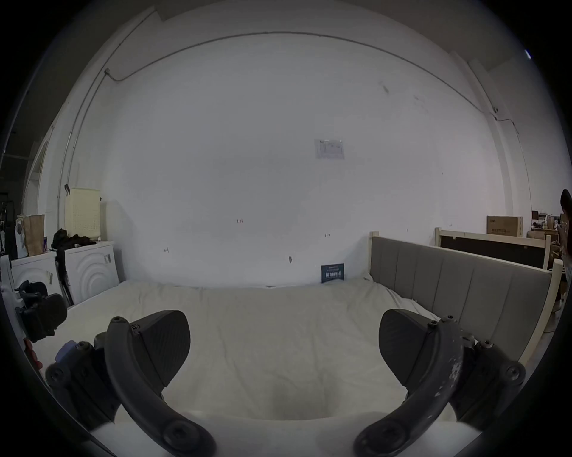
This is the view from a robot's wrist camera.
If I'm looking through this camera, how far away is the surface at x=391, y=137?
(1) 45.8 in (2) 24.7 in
(1)
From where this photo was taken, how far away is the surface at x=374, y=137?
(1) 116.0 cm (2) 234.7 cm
(1)
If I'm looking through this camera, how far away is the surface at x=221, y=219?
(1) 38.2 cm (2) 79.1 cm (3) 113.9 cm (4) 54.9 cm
(3)
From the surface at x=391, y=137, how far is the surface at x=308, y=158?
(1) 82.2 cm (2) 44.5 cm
(1)
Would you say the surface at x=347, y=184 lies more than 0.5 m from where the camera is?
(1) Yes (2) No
(1)
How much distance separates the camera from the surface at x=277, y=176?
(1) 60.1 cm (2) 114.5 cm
(2)
